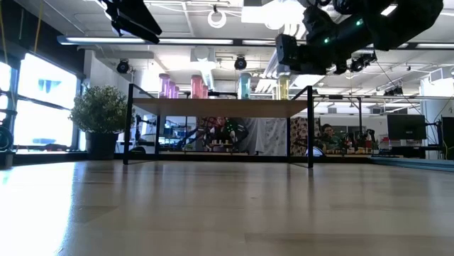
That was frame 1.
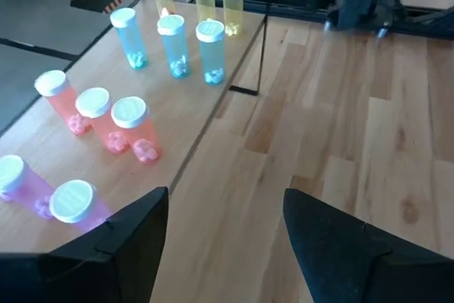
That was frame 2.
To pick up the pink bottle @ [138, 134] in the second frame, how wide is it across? Around 0.025 m.
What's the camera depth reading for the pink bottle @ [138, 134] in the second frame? Around 0.214 m.
